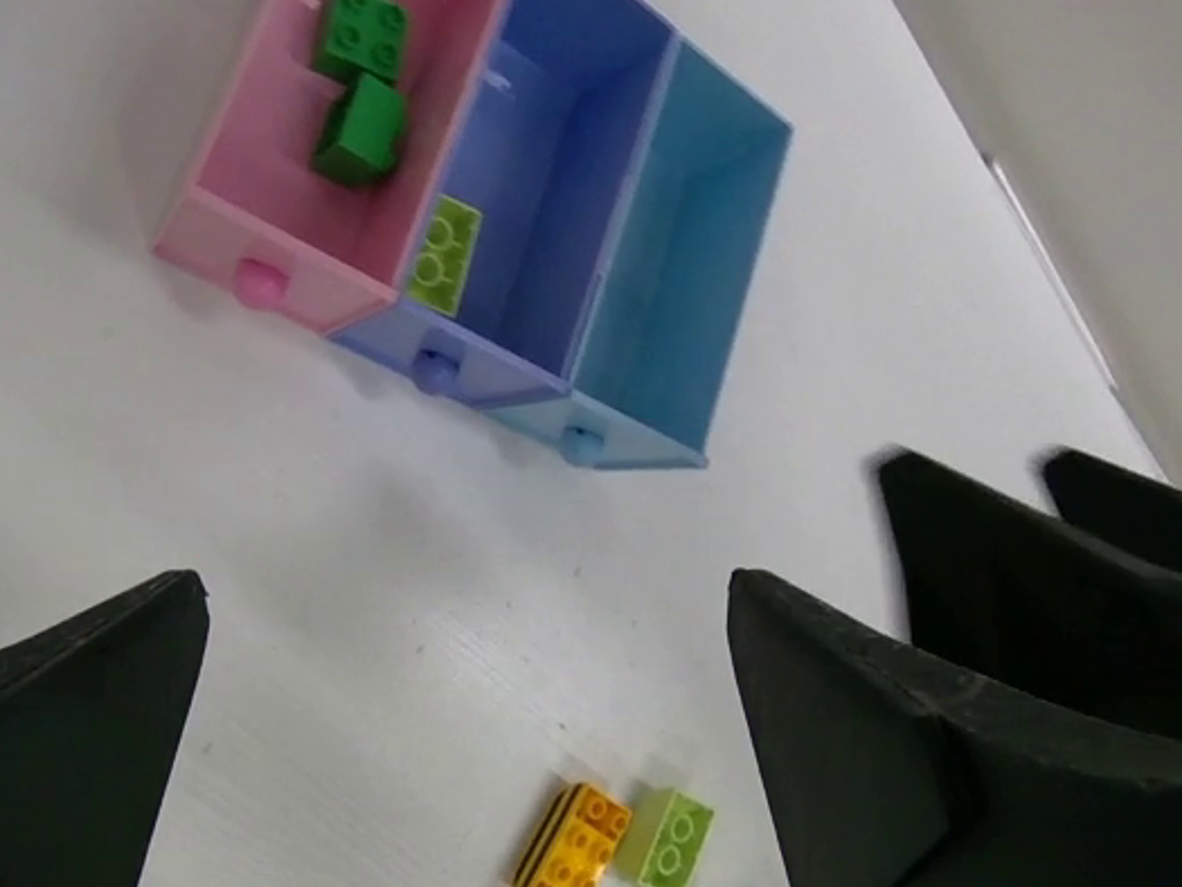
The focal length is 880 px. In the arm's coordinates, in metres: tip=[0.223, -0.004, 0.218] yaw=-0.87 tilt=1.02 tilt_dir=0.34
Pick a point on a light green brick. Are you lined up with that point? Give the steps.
Light green brick: pixel (660, 847)
Where the gripper would land if it went straight down: (203, 557)
Error right in the picture: about 0.209 m
Error up in the picture: about -0.144 m
Picture right, in the arm's axes = (cos(yaw), sin(yaw)) = (cos(-0.87), sin(-0.87)) = (0.645, -0.764)
Picture up, in the arm's axes = (-sin(yaw), cos(yaw)) = (0.764, 0.645)
Move = error right * picture right + error up * picture up = 0.209 * (0.645, -0.764) + (-0.144) * (0.764, 0.645) = (0.025, -0.253) m
Goal = tip + move = (0.223, -0.004) + (0.025, -0.253) = (0.248, -0.257) m
Length of the move = sqrt(0.025^2 + (-0.253)^2) = 0.254 m
Lined up (within 0.02 m)? 0.254 >= 0.02, so no
